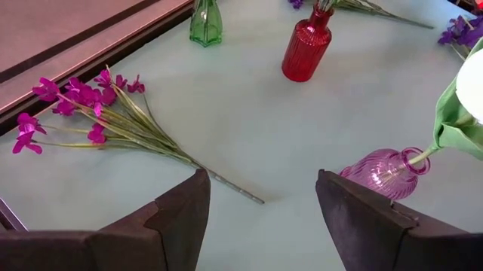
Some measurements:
fingertips to the green vase near (207, 25) along approach axis (cm) = 37
vertical aim offset for the white tulip near (470, 75), gripper frame (cm; positive means down) = -5
gripper lateral delta to the green vase near (207, 25) (cm; use signs: + is right) = -7
required lateral move for the white tulip near (470, 75) = right
